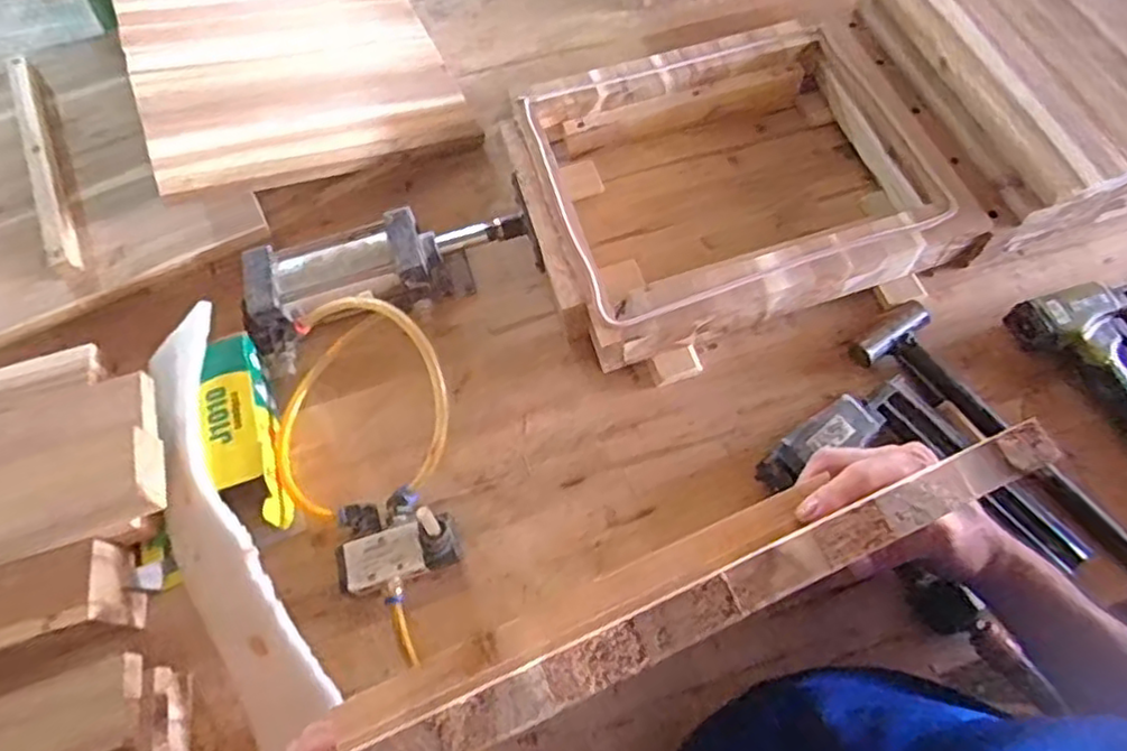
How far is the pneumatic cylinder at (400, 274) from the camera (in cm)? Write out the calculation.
Endpoints: (245, 331), (520, 204)
True size ≈ 31.6 cm
Apparent size = √((520 − 245)² + (331 − 204)²) = 303 px
Focal length ≈ 710 px
Distance from the camera = focal length × true size ÷ apparent size = 710 × 31.6 ÷ 303 = 74.0 cm
